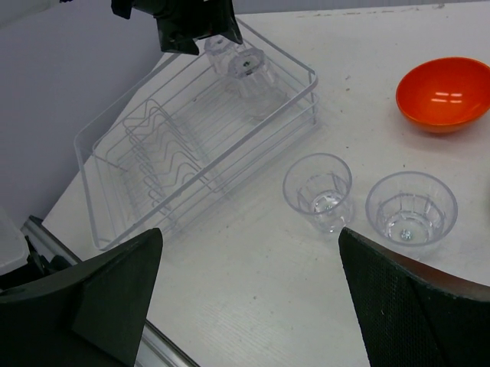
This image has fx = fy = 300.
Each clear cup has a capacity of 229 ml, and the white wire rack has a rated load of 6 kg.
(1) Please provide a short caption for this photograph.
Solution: Robot grippers near a dish rack and tableware
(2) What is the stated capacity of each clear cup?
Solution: Each clear cup has a stated capacity of 229 ml.
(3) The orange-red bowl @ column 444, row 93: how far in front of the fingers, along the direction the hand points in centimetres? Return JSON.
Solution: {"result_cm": 27.8}
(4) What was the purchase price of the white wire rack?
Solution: The photo cannot show this.
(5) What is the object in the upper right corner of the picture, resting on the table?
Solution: It is an orange-red bowl.
